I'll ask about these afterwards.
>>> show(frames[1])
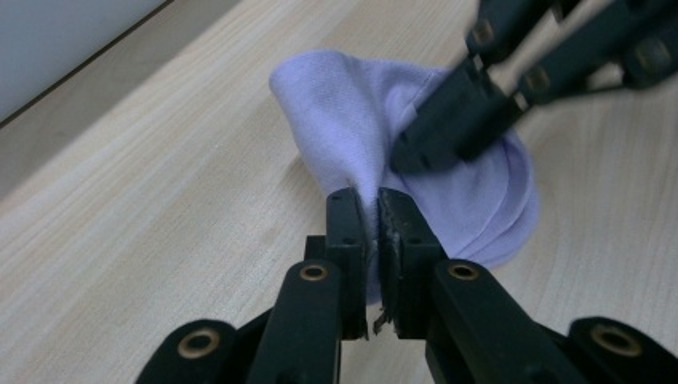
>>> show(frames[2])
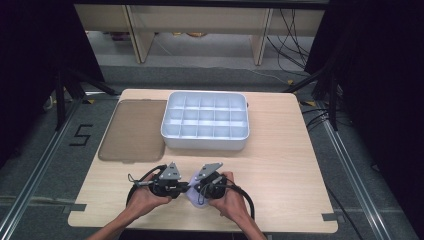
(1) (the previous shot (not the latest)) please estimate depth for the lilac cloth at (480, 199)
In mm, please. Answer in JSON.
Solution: {"estimate_mm": 128}
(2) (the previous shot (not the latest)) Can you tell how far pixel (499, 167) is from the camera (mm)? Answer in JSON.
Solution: {"estimate_mm": 136}
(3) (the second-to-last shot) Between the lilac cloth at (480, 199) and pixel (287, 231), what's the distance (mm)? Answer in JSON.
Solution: {"estimate_mm": 74}
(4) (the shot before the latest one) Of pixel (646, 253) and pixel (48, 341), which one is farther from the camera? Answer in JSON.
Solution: {"estimate": "pixel (646, 253)"}
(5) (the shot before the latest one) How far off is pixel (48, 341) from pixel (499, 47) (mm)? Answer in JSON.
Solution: {"estimate_mm": 173}
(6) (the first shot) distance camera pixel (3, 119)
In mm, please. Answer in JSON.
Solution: {"estimate_mm": 145}
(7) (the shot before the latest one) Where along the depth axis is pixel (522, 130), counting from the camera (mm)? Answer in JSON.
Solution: {"estimate_mm": 165}
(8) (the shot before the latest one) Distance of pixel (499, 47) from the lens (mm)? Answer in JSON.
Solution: {"estimate_mm": 102}
